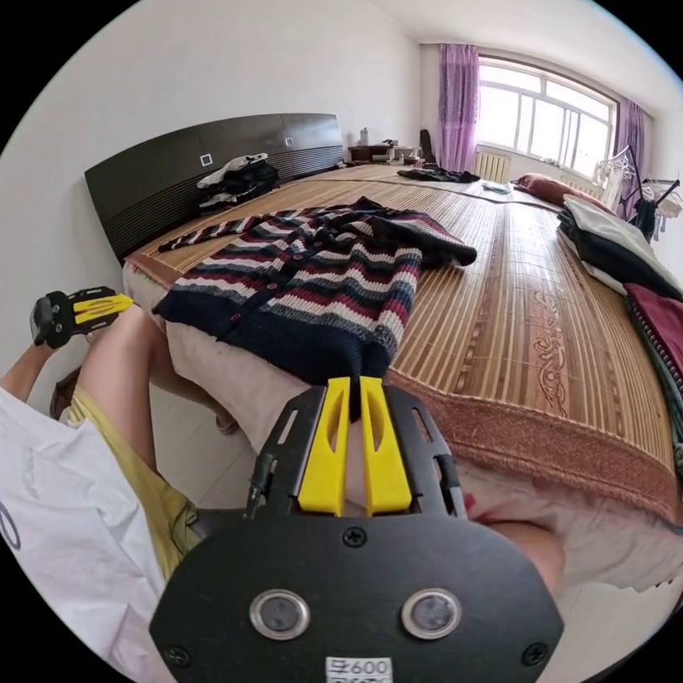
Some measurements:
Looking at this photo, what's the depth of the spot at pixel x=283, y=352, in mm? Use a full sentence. The camera sees the spot at pixel x=283, y=352 at a depth of 296 millimeters.
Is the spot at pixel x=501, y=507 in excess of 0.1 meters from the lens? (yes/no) Yes.
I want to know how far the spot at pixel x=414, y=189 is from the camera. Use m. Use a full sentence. The estimated depth of the spot at pixel x=414, y=189 from the camera is 0.928 meters.
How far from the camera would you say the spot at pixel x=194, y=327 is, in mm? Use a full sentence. The z-distance from the camera to the spot at pixel x=194, y=327 is 391 millimeters.
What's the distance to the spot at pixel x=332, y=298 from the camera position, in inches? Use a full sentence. Seen from the camera, the spot at pixel x=332, y=298 lies at a depth of 14.0 inches.
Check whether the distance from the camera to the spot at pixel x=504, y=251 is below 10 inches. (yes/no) No.
